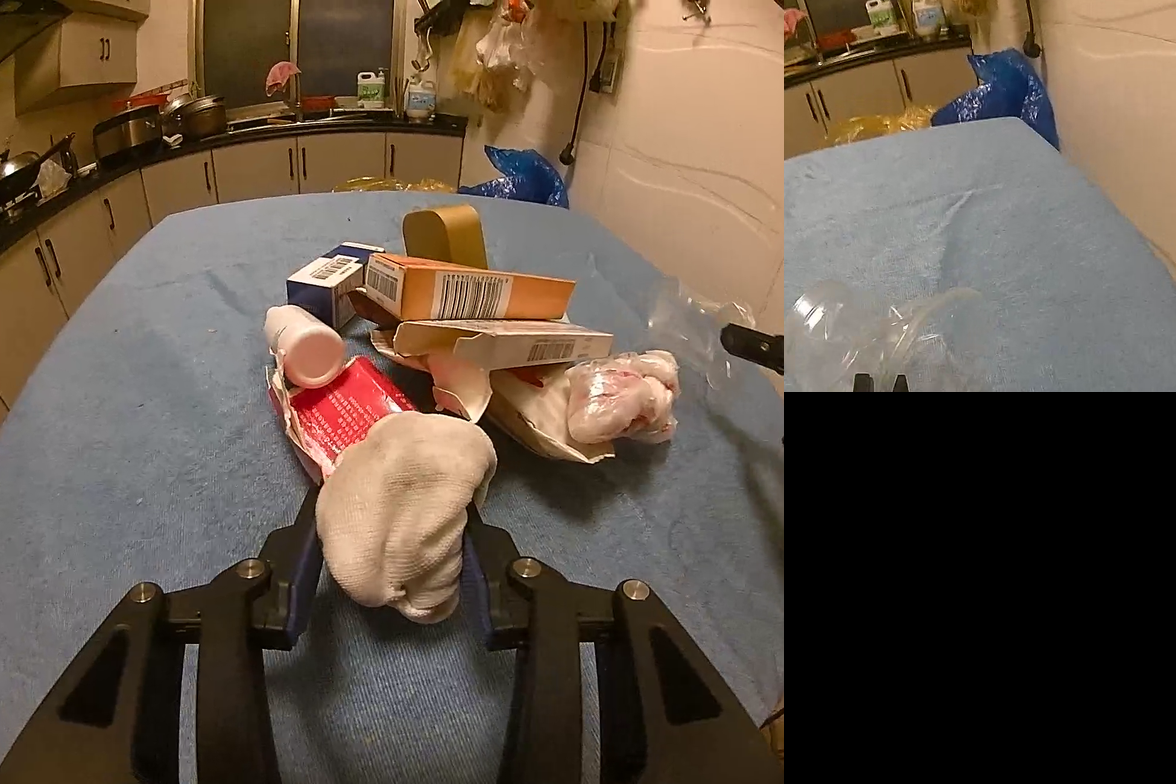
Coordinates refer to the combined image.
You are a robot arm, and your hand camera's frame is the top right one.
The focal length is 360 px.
In this picture, how far from the camera is the blue tablecloth at [1057, 267]?
a) 250 millimeters
b) 127 millimeters
c) 33 millimeters
d) 64 millimeters
-> a
Tell me the distance between the blue tablecloth at [1057, 267] and the surface at [1023, 324].
a) 32 millimeters
b) 17 millimeters
c) 59 millimeters
d) 9 millimeters
-> c
What's the as-the-crow-flies distance from the surface at [926, 159] to the surface at [1068, 33]?
a) 788 millimeters
b) 537 millimeters
c) 1156 millimeters
d) 366 millimeters
-> d
Compare the depth of the surface at [926, 159] and the surface at [1120, 324]; which is closer to the camera?
a) the surface at [1120, 324]
b) the surface at [926, 159]
-> a
Tell me the distance from the camera to the surface at [802, 282].
a) 249 millimeters
b) 145 millimeters
c) 429 millimeters
-> a
Estimate, in the real 3D scene, the distance from the surface at [816, 97] to the surface at [1120, 324].
a) 11396 millimeters
b) 3025 millimeters
c) 1558 millimeters
d) 5871 millimeters
-> c
